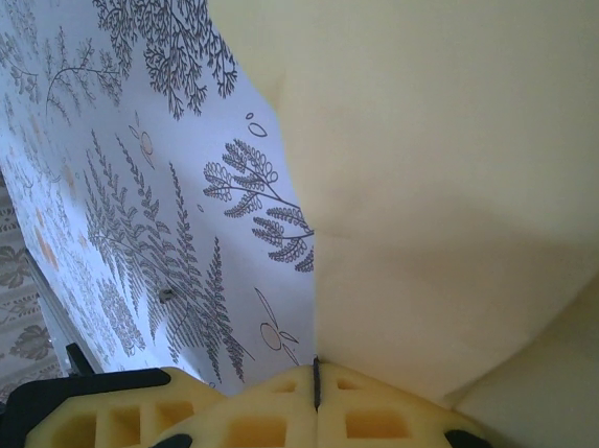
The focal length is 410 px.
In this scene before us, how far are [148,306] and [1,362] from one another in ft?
2.01

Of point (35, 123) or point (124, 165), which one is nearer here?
point (124, 165)

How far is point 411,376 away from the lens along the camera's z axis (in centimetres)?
7.1

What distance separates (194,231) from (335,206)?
0.215 feet

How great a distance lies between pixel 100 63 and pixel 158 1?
0.05 meters

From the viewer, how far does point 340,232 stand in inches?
2.90

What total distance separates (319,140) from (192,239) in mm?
71

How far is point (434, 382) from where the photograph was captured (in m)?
0.07

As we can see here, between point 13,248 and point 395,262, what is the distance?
66.9cm

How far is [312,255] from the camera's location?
84 millimetres

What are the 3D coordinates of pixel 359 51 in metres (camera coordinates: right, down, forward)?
(0.009, -0.025, 0.060)

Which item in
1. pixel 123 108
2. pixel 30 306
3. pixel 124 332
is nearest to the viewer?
pixel 123 108

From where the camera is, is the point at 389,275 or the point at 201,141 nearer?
the point at 389,275

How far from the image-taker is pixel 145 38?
11.2 cm

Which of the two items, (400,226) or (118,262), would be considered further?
(118,262)

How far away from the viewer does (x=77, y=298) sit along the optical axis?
0.34 metres

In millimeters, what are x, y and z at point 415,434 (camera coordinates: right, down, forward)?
(18, 32, 61)

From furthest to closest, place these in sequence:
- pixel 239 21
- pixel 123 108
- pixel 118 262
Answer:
pixel 118 262 → pixel 123 108 → pixel 239 21

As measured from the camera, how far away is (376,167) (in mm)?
62

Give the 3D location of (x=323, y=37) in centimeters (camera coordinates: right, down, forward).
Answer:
(0.4, -2.9, 6.4)

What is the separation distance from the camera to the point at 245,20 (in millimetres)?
77

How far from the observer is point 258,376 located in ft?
0.40
